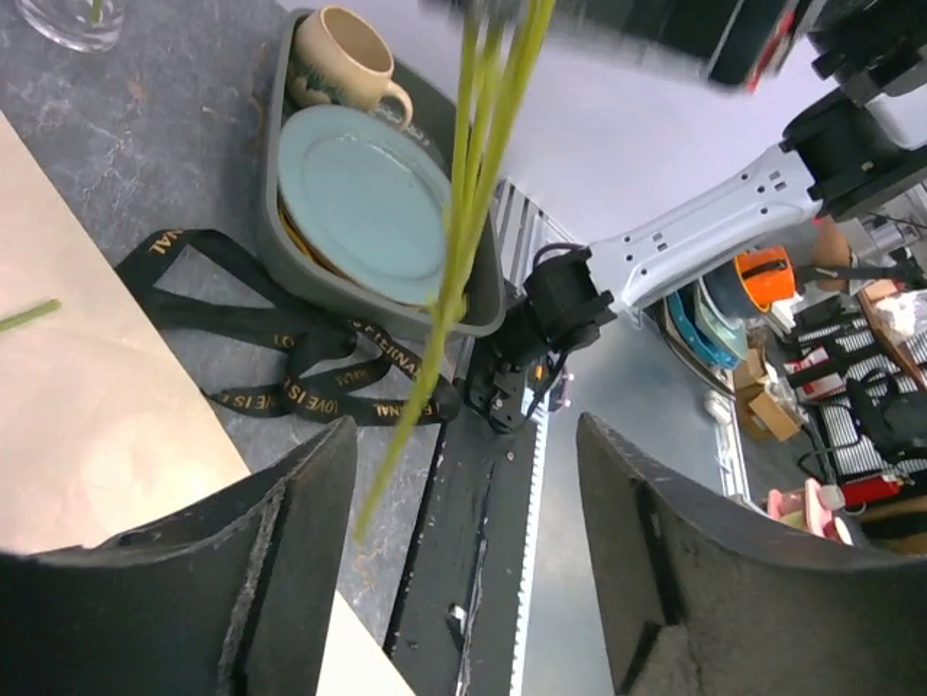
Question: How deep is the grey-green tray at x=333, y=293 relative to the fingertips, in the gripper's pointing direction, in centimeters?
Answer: 24.2 cm or so.

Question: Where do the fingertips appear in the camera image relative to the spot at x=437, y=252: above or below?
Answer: The fingertips appear below the spot at x=437, y=252 in the camera image.

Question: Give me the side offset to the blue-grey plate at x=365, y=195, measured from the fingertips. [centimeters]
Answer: Best guess: 10.0 cm left.

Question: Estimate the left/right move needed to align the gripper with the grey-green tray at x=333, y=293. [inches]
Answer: 4.2 in left, more or less.

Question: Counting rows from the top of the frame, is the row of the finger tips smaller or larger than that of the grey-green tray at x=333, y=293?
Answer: The row number is larger for the finger tips.

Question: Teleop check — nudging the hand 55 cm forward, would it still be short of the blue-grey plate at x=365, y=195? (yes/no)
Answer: No

